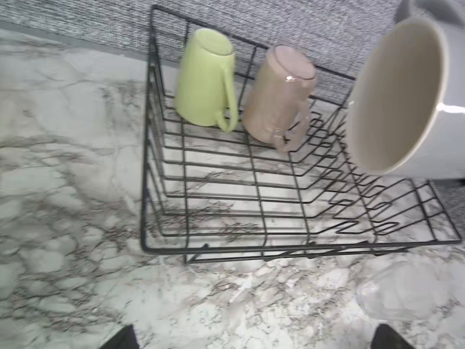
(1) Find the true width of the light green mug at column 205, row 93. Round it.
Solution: 8 cm
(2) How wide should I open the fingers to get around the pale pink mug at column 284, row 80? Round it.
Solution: 9 cm
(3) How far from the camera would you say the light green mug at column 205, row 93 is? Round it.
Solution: 34 cm
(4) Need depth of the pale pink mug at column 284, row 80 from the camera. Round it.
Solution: 34 cm
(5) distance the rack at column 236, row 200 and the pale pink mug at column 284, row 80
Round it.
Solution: 17 cm
